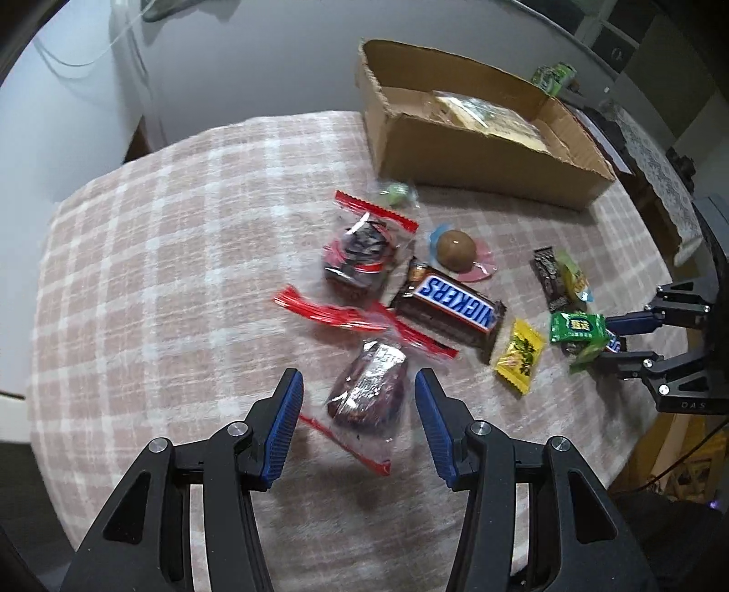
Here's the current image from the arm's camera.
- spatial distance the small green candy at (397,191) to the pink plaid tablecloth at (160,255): 171 mm
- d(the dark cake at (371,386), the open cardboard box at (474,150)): 163 mm
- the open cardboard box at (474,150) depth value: 158 mm
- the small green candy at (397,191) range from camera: 184 mm
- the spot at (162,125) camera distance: 452 mm
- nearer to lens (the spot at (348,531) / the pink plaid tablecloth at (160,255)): the spot at (348,531)
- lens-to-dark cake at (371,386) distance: 117 mm
